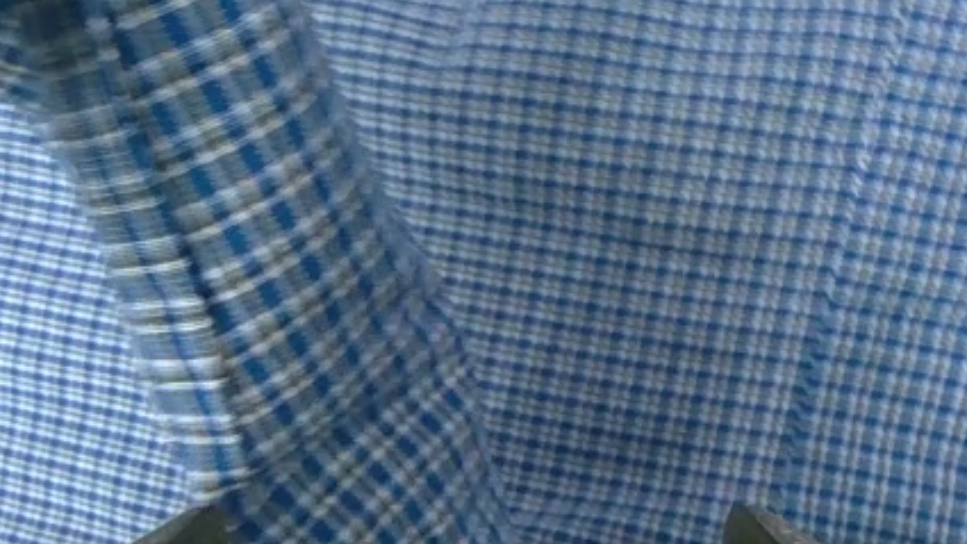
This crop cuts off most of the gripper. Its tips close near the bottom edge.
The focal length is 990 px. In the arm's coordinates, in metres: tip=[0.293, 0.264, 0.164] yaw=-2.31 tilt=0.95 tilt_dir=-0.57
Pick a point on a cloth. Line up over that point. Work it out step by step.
Cloth: pixel (476, 203)
Spot straight below the gripper: (592, 491)
Offset right in the picture ≈ -0.035 m
Offset up in the picture ≈ 0.087 m
Picture right, in the arm's axes = (cos(yaw), sin(yaw)) = (cos(-2.31), sin(-2.31)) = (-0.674, -0.739)
Picture up, in the arm's axes = (-sin(yaw), cos(yaw)) = (0.739, -0.674)
Move = offset right × picture right + offset up × picture up = -0.035 × (-0.674, -0.739) + 0.087 × (0.739, -0.674) = (0.088, -0.033) m
Goal = tip + move = (0.293, 0.264) + (0.088, -0.033) = (0.381, 0.231) m
Length of the move = √(0.088² + (-0.033)²) = 0.094 m
Lined up before moving (within 0.02 m)? 0.094 ≥ 0.02, so no
